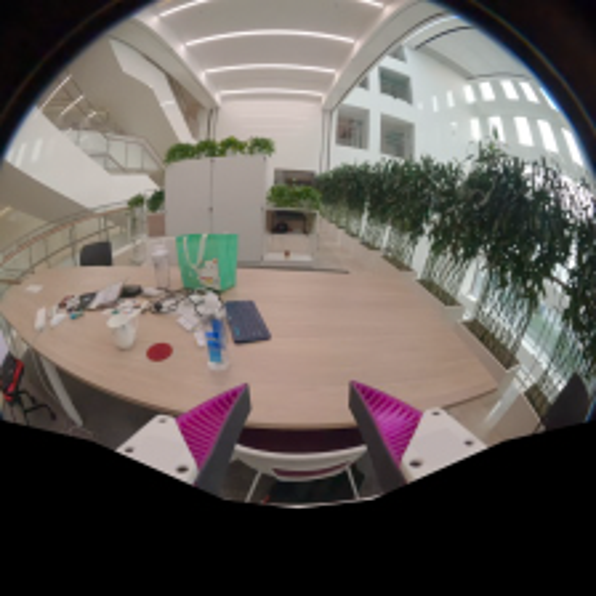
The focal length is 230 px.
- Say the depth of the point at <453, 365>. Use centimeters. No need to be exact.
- The z-distance from the camera to the point at <453, 365> is 64 cm.
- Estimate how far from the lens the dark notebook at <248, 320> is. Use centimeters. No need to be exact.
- The camera is separated from the dark notebook at <248, 320> by 82 cm.
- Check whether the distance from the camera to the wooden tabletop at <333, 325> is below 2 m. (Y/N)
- Y
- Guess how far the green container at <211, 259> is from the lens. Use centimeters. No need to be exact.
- The green container at <211, 259> sits 95 cm from the camera.
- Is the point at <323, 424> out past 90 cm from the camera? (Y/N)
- N
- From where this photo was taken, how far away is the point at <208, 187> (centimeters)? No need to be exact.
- From the lens, the point at <208, 187> is about 286 cm away.
